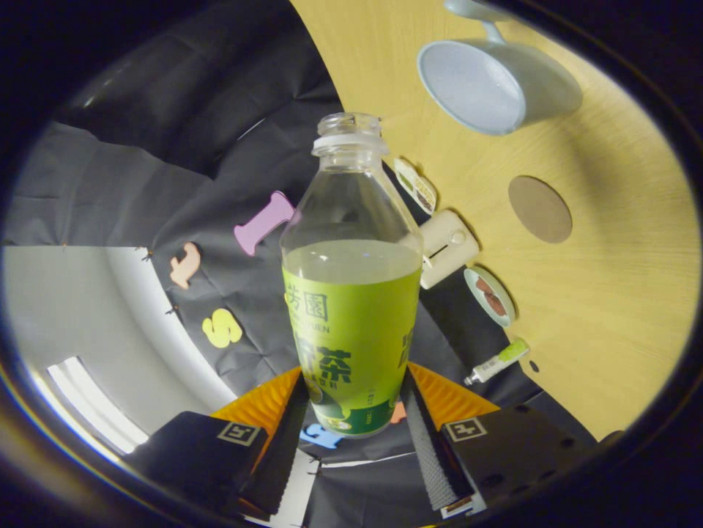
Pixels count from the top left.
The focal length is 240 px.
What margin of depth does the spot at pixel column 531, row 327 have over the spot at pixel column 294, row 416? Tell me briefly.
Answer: 40.0 centimetres, approximately.
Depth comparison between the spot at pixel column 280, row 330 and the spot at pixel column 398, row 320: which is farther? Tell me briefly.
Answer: The spot at pixel column 280, row 330 is further.
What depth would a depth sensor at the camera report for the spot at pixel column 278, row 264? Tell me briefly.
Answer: 85.9 centimetres or so.
